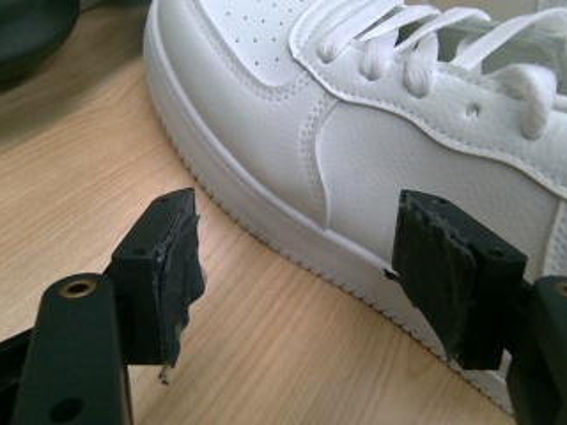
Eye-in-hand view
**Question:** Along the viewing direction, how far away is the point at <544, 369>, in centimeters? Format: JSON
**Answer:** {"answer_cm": 6.8}

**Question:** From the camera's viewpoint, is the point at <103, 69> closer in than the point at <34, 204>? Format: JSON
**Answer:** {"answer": false}

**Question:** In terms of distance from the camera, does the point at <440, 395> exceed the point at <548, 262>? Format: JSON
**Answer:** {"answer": true}

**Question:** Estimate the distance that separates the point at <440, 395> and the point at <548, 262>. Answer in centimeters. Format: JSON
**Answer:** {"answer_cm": 8.0}

